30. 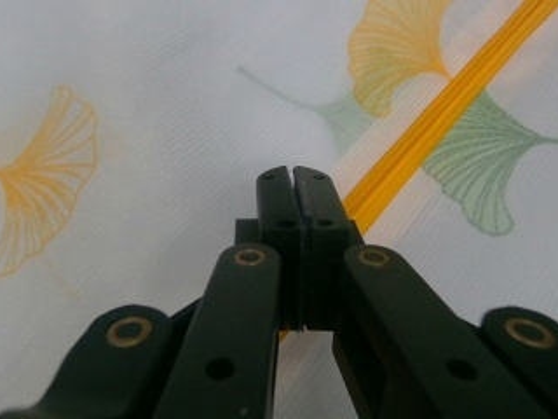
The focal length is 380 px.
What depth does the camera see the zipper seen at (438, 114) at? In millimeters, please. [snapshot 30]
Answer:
121 mm
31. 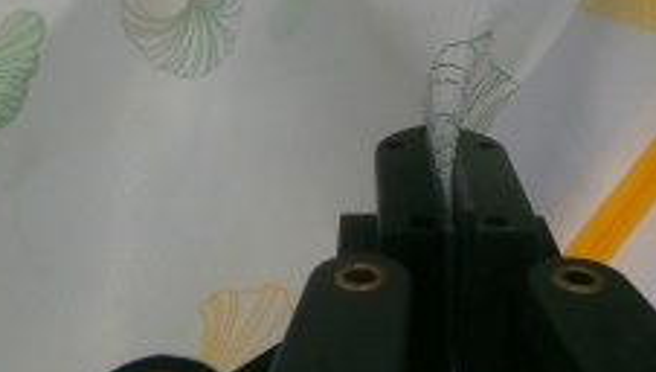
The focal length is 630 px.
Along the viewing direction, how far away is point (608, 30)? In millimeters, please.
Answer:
190 mm
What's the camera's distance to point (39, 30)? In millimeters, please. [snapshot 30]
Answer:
121 mm
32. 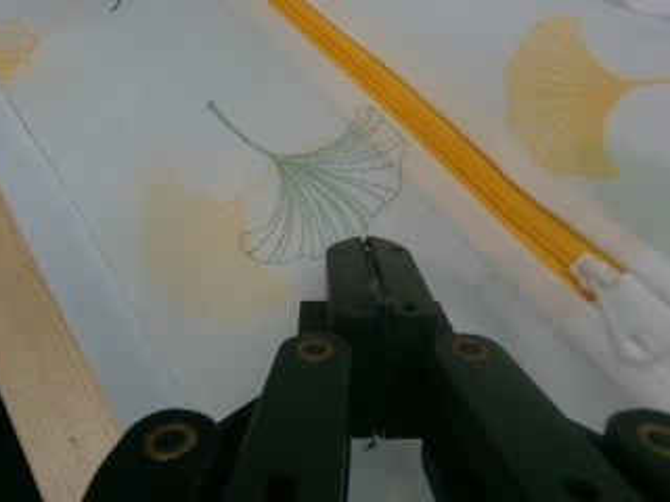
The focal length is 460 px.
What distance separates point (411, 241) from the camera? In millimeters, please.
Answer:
113 mm
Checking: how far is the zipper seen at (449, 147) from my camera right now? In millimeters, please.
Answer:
122 mm
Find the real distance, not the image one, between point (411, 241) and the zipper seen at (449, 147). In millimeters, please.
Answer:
29 mm
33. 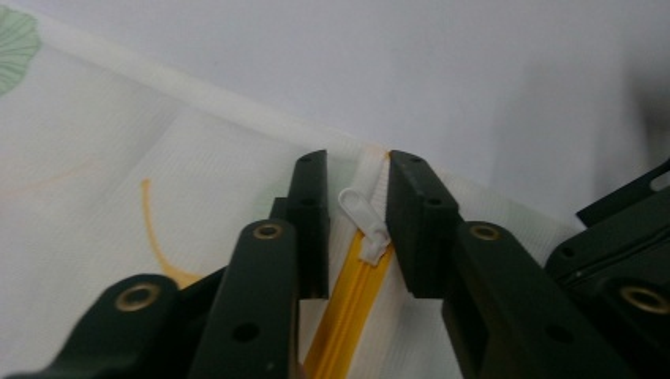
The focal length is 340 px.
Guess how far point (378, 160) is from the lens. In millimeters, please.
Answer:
111 mm
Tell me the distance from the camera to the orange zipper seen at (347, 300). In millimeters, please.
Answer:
99 mm
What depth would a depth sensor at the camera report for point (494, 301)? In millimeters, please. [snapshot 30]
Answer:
108 mm
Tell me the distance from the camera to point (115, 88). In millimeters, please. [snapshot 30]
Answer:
118 mm
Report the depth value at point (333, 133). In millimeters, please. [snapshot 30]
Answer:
117 mm
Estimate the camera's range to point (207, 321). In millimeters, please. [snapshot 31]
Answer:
150 mm
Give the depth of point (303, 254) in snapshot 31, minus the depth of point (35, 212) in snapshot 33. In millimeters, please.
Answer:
60 mm
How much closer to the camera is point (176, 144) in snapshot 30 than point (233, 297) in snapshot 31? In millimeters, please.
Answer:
37 mm
